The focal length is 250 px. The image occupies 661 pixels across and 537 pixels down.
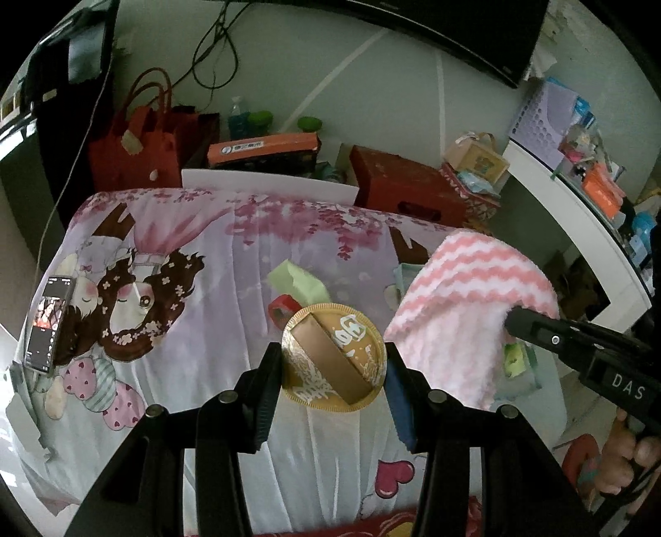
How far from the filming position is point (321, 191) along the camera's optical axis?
0.537m

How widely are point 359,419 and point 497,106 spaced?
103.1cm

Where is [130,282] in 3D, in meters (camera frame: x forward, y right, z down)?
(0.293, -0.297, -0.003)

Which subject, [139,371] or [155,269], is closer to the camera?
[139,371]

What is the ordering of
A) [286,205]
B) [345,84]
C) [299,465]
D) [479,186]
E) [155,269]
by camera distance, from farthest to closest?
1. [479,186]
2. [345,84]
3. [286,205]
4. [155,269]
5. [299,465]

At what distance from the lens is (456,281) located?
0.148 meters

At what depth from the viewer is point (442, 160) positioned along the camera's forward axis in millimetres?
789

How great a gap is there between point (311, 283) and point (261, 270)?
0.272 ft

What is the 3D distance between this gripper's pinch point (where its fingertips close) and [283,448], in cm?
17.9

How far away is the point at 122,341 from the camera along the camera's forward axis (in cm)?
24.3

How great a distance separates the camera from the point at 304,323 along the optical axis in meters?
0.109

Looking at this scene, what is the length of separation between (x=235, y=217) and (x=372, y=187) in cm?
34.1

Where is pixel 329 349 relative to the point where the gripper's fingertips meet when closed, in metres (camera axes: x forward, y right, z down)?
(-0.027, 0.000, -0.008)

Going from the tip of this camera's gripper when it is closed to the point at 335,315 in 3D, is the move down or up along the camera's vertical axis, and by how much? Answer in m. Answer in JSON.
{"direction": "up", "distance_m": 0.021}

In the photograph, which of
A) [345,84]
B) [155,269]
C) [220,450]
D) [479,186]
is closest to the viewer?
[220,450]

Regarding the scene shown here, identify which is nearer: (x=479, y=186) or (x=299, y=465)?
(x=299, y=465)

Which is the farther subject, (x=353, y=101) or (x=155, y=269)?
(x=353, y=101)

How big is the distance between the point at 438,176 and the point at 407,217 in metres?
0.335

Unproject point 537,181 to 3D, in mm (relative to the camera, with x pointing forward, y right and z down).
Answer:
(565, 673, -334)

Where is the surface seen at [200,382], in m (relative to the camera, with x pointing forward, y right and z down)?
(0.249, -0.149, 0.113)

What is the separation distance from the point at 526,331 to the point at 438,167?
893mm

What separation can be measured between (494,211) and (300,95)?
29.84 inches

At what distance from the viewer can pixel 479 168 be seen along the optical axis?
2.323 ft

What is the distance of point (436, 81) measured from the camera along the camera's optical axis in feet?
1.833

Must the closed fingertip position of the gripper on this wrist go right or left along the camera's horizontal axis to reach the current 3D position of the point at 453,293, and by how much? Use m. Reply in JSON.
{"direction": "right", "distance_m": 0.078}

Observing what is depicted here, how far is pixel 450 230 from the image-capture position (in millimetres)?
599

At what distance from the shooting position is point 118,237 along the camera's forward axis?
327 millimetres
